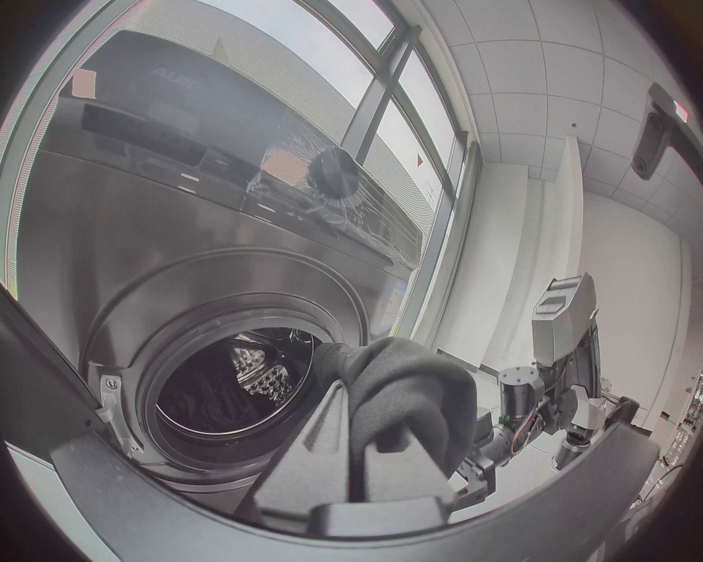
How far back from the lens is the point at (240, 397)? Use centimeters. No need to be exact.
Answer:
36 cm
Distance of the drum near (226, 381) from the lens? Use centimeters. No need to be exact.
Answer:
36 cm
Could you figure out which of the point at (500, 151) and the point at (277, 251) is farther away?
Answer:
the point at (500, 151)
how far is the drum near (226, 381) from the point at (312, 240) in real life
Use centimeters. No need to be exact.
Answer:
40 cm
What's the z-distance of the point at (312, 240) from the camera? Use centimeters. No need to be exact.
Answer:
21 cm
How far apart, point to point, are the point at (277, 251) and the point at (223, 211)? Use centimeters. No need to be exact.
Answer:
7 cm
